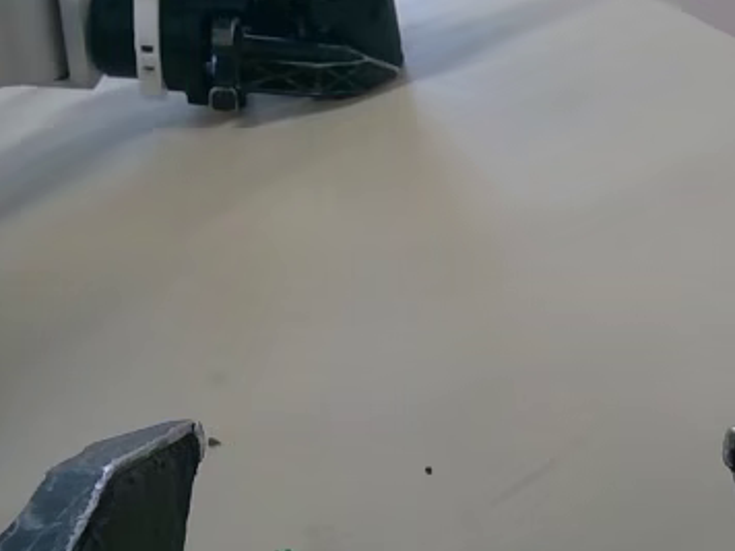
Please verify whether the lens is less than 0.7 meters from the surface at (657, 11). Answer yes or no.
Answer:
Yes.
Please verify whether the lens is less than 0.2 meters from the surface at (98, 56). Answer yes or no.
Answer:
No.
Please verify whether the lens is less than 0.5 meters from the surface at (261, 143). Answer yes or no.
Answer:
Yes.
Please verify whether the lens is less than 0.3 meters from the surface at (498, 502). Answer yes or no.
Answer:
Yes.
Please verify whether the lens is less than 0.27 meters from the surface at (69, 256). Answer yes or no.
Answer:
No.
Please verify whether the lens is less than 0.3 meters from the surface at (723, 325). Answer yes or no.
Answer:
Yes.
